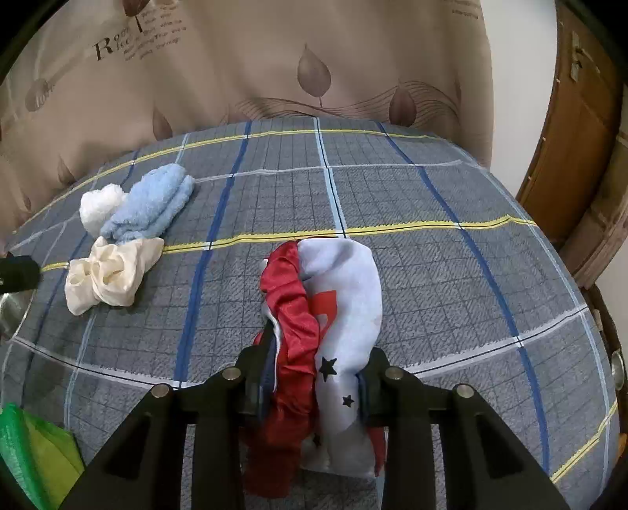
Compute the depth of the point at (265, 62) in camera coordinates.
~261mm.

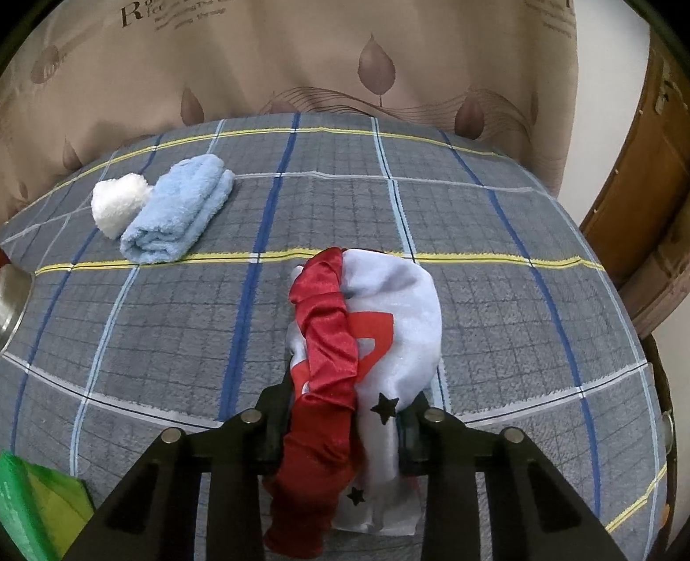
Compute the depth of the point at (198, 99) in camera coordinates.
~281mm.

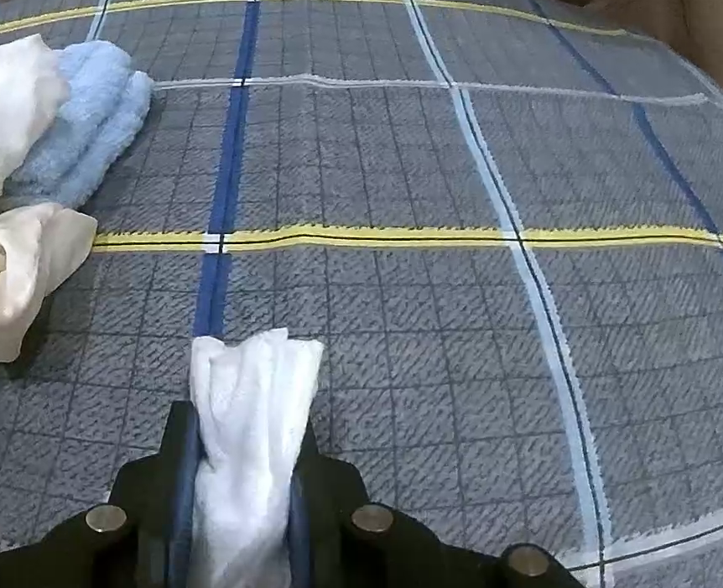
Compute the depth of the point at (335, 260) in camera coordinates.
~163mm.

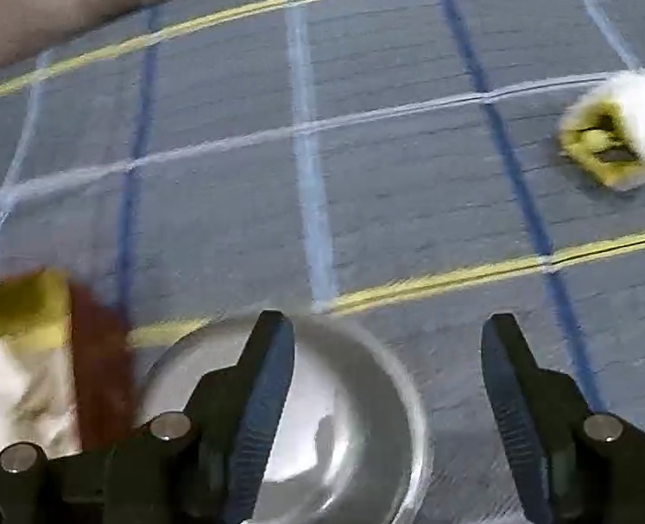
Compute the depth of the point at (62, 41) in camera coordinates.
~358mm.

